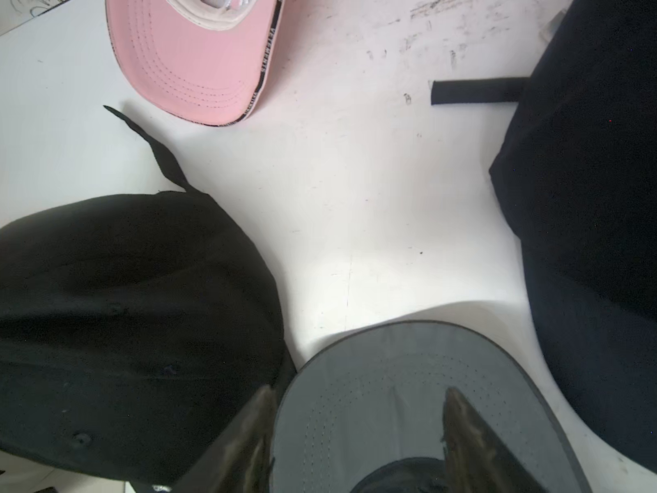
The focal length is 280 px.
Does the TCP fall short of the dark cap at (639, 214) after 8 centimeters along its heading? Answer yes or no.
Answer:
No
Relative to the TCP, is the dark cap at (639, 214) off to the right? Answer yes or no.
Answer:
Yes
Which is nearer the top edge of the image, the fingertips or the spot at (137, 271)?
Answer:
The spot at (137, 271)
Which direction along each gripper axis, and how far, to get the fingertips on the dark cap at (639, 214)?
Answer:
Right: 10.6 centimeters; up: 5.1 centimeters; forward: 3.5 centimeters
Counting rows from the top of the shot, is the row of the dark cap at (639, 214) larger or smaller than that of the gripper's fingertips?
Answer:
Smaller
